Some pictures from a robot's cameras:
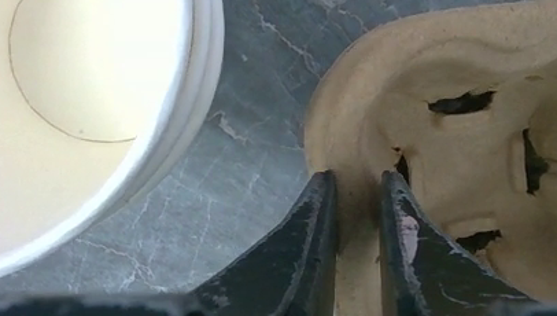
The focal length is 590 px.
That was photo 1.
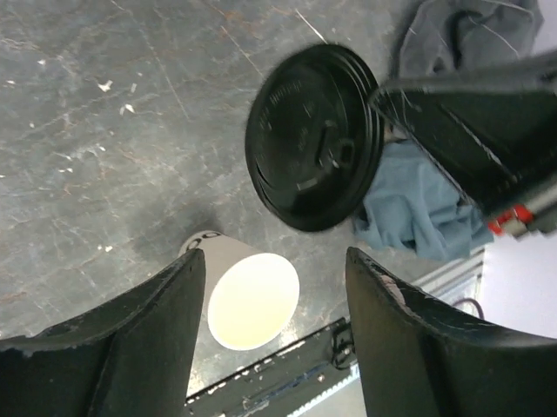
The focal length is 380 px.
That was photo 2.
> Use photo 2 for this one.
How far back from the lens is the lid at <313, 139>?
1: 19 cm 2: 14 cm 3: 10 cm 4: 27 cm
1
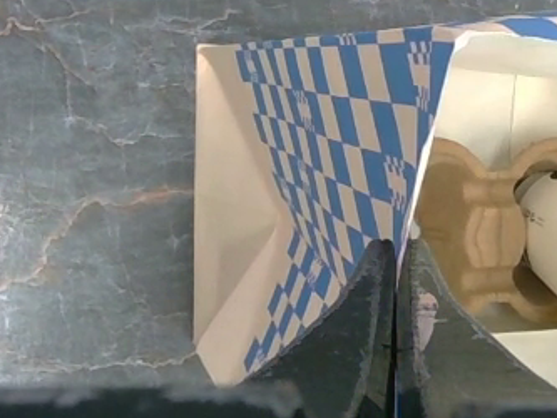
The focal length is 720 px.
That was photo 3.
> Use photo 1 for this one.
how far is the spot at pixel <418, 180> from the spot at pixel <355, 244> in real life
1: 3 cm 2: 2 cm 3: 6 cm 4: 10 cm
3
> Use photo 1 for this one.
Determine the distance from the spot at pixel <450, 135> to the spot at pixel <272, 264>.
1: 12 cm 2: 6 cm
1
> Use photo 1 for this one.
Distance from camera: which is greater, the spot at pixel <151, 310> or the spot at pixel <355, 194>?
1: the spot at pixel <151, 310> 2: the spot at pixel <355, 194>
2
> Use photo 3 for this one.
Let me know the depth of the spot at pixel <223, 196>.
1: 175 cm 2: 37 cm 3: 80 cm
2
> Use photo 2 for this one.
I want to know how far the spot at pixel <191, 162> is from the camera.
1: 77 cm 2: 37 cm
2
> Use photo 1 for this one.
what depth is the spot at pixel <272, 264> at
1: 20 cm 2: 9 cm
2
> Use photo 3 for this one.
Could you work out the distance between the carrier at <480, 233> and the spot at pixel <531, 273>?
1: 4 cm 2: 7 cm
1
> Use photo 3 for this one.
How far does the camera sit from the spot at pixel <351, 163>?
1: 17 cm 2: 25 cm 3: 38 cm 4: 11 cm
1
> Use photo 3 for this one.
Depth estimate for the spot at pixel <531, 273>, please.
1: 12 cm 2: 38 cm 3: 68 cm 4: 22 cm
2
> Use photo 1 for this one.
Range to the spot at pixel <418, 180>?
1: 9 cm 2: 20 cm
2
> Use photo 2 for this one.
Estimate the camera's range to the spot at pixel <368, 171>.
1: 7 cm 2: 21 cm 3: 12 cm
2
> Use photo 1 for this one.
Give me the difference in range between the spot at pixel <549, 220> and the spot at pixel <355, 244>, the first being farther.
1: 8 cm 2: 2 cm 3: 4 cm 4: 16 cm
3
